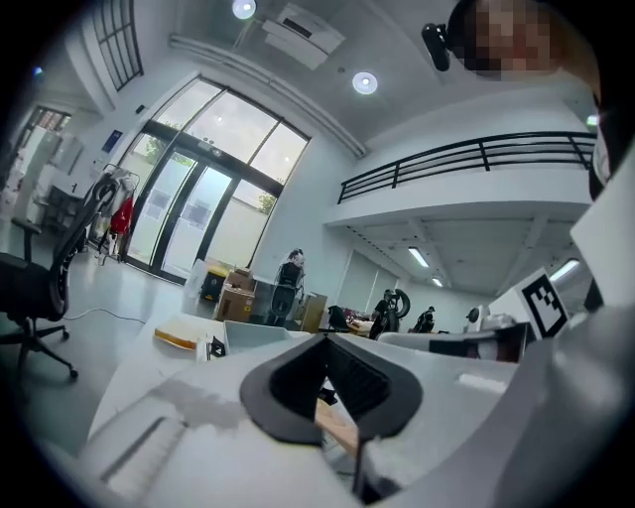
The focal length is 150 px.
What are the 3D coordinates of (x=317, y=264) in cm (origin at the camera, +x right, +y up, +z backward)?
(-4.6, -25.3, -368.5)

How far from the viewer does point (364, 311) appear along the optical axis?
15.724ft

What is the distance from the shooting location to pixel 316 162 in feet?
11.249

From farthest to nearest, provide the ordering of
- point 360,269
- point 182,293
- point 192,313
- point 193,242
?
1. point 360,269
2. point 193,242
3. point 182,293
4. point 192,313

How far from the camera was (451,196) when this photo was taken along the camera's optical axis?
4.770 feet

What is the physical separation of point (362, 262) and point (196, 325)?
4.507 meters

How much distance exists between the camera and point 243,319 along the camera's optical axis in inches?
82.72

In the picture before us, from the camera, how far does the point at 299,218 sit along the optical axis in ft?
10.928

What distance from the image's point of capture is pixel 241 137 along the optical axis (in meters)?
2.615

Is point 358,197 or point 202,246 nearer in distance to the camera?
point 202,246

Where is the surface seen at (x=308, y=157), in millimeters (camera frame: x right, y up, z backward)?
(-291, 2399, -3319)

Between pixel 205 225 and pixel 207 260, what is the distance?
2.240 feet

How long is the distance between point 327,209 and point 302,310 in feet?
8.124

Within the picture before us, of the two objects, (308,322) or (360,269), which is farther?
(360,269)

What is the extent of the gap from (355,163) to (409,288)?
5.404m

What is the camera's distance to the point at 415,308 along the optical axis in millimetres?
5369

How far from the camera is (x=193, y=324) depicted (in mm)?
440
